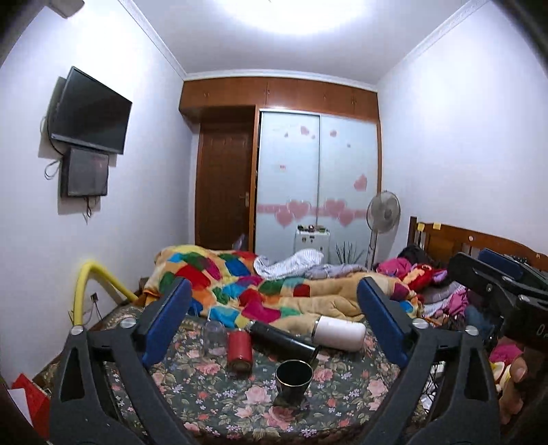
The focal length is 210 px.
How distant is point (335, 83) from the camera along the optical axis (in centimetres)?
219.9

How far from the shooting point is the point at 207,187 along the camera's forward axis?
298.7 cm

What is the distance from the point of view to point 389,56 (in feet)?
4.741

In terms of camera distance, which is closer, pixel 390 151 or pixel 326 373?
pixel 326 373

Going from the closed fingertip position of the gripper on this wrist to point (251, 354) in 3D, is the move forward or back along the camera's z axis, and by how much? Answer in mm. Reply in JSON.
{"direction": "forward", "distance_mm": 300}

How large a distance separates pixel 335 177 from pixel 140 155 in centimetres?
211.0

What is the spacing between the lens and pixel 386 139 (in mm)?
2152

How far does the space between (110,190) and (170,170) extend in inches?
44.24

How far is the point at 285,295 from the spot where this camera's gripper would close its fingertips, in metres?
0.916

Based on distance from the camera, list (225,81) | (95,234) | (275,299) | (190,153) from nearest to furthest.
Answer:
(275,299) < (95,234) < (225,81) < (190,153)

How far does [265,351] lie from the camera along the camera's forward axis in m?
0.490

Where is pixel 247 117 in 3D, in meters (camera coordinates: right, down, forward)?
(-0.361, -1.419, 2.631)

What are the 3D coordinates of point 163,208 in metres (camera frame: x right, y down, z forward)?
(-1.273, -0.139, 2.181)

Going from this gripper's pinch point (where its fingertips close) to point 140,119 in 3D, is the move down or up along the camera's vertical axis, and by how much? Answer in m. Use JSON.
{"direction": "up", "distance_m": 0.957}

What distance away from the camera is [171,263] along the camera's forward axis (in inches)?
38.99

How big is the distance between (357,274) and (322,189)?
1580mm

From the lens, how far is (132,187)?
5.031 feet

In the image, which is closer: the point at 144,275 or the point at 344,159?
the point at 144,275

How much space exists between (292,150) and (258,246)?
1.197 metres

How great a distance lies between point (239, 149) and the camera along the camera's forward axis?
2.923m

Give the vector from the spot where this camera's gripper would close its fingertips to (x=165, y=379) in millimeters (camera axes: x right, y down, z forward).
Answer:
(-253, 336, 208)

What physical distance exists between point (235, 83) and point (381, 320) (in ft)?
9.190

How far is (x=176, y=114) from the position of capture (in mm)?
2187

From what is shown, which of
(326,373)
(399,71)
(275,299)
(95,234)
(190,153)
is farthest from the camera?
(190,153)

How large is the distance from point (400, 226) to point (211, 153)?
267.7cm

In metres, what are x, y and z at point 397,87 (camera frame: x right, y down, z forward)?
(1.363, -1.474, 1.684)
